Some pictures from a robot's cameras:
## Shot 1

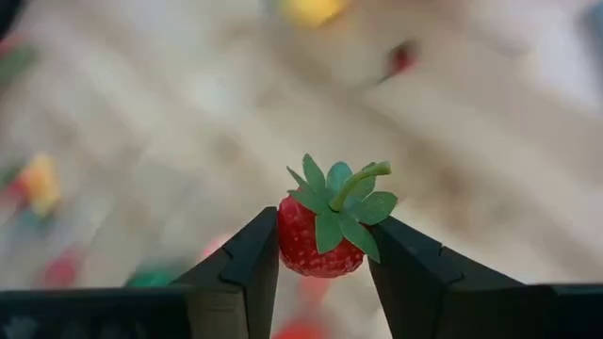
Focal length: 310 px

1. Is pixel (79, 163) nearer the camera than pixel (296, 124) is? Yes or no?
No.
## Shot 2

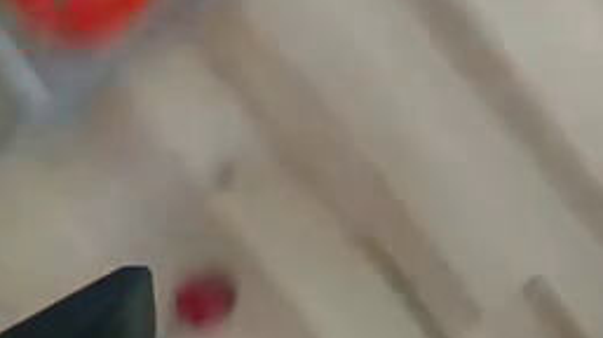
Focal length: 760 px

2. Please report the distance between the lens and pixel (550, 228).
31.4 cm.
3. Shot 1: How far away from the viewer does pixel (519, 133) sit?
23.3 cm.
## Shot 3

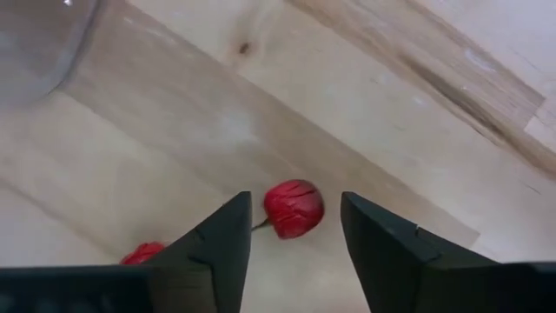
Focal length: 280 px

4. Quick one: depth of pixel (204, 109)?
11.1 cm.
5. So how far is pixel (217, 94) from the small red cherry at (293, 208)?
5.4 cm.
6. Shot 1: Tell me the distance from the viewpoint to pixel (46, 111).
39.1 cm.
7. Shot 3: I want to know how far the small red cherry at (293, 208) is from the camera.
11.2 cm.
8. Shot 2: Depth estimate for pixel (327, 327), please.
31.1 cm.
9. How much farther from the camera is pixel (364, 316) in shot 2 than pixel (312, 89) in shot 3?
20.1 cm.
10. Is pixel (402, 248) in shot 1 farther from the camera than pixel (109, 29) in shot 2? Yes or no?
No.
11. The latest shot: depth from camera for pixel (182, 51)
10.8 cm.
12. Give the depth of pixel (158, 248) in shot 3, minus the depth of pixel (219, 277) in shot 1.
5.4 cm.
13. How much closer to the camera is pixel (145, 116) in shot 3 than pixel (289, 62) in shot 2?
19.8 cm.
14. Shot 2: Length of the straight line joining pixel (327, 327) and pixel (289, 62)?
10.8 cm.
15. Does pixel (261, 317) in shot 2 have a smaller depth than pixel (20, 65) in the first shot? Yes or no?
Yes.
